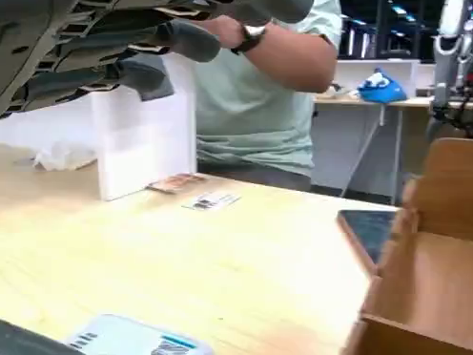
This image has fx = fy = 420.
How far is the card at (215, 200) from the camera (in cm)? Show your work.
Real size ≈ 8.2 cm
Edge pixels: (184, 205), (240, 197)
Size in pixels = √((240 - 184)² + (205 - 197)²) = 57 px
Distance from the camera = focal length × real size / size in pixels = 420 × 8.2 / 57 = 60.4 cm
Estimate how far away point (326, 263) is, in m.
0.39
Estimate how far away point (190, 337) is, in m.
0.28
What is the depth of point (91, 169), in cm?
75.8
